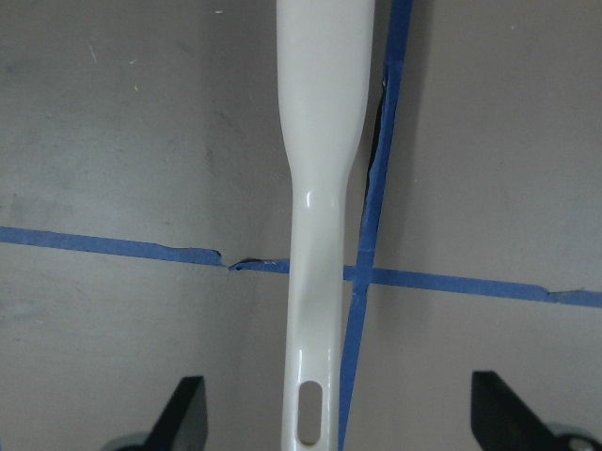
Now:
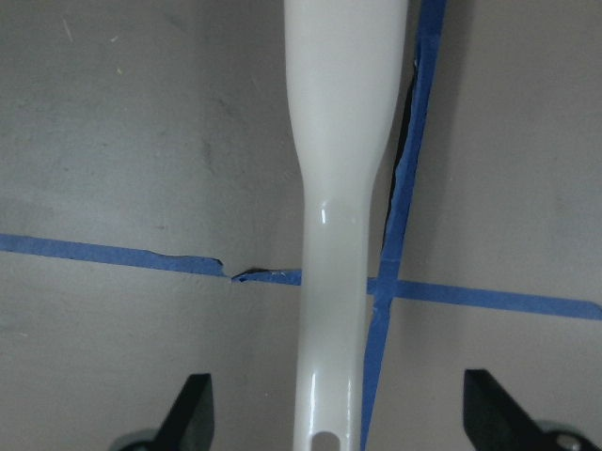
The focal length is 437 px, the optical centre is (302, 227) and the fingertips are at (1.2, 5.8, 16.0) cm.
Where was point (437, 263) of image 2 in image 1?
[406, 252]
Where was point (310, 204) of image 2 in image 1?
[297, 197]
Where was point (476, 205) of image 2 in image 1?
[437, 202]
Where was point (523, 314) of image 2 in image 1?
[481, 297]
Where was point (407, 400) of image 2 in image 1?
[383, 376]
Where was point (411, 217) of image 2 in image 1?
[383, 213]
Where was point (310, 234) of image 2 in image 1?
[298, 221]
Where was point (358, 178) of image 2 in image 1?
[336, 175]
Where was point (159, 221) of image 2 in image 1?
[166, 217]
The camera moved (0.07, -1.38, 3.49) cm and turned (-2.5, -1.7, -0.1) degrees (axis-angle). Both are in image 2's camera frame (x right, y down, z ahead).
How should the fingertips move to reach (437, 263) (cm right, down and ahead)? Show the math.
In image 1: (406, 252)
Lens distortion: small
Without the rotation = (406, 252) rotated by (2.5, 1.7, 0.1) degrees = (420, 233)
Shift in y = 233 − 263 = -30 px
Pixels from centre = 233 − 227 = 6 px
Depth = (focal length × move down − pixels from centre × move ahead) ÷ shift = (437 × (-1.38) − 6 × 3.49) ÷ (-30) = (-603.06 − 20.94) ÷ (-30) = -624 ÷ (-30) = 20.8 cm
Right of the camera = (x − centre x) × depth ÷ focal length = (437 − 302) × 20.8 ÷ 437 = 6.4 cm
Down from the camera = (y − centre y) × depth ÷ focal length = (263 − 227) × 20.8 ÷ 437 = 1.7 cm
From the fingertips = (right, down, depth) − fingertips = (6.4, 1.7, 20.8) − (1.2, 5.8, 16.0) = (5.2, -4.1, 4.8) cm
Would the fingertips close on that exact spot? no
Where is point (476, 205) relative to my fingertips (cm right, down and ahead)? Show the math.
In image 1: (437, 202)
Lens distortion: small
Without the rotation = (437, 202) rotated by (2.5, 1.7, 0.1) degrees = (452, 183)
Shift in x = 452 − 476 = -24 px
Pixels from centre = 452 − 302 = 150 px
Depth = (focal length × move right − pixels from centre × move ahead) ÷ shift = (437 × 0.07 − 150 × 3.49) ÷ (-24) = (30.59 − 523.5) ÷ (-24) = -492.91 ÷ (-24) = 20.5 cm
Right of the camera = (x − centre x) × depth ÷ focal length = (476 − 302) × 20.5 ÷ 437 = 8.2 cm
Down from the camera = (y − centre y) × depth ÷ focal length = (205 − 227) × 20.5 ÷ 437 = -1.0 cm
From the fingertips = (right, down, depth) − fingertips = (8.2, -1.0, 20.5) − (1.2, 5.8, 16.0) = (7.0, -6.8, 4.5) cm
Would the fingertips close on that exact spot? no
